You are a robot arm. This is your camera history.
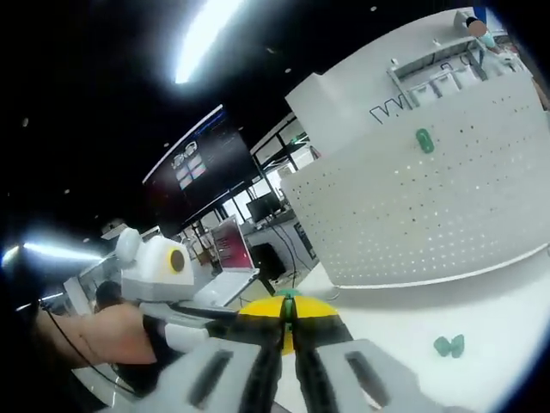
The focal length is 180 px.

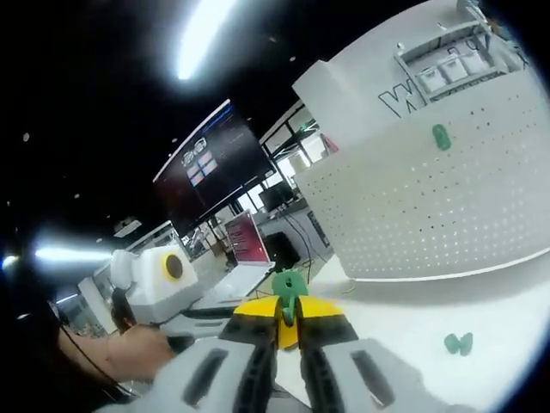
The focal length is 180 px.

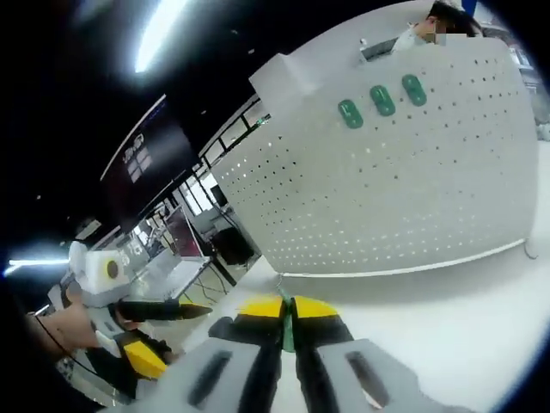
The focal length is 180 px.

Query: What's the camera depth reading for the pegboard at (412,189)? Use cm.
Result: 22.5
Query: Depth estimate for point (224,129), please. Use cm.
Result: 426.9
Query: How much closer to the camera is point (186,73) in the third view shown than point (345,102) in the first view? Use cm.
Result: 70.9
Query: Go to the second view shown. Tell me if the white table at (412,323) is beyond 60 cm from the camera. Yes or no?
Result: no
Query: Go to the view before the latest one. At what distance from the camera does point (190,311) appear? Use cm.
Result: 13.4
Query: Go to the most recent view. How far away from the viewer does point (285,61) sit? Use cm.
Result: 209.9
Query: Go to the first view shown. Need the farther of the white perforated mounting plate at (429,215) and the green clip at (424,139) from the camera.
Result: white perforated mounting plate
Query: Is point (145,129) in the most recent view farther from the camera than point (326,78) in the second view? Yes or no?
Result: no
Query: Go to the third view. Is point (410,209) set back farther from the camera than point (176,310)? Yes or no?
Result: yes
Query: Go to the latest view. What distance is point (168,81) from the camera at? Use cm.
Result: 155.8
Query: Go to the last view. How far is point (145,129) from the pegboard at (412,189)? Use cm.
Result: 85.6
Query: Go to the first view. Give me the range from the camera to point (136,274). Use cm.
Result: 11.3
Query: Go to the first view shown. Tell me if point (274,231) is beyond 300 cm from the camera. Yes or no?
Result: no
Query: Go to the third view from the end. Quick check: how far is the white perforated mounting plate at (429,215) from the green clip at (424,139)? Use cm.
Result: 14.3
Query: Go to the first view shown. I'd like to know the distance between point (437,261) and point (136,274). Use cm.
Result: 49.6
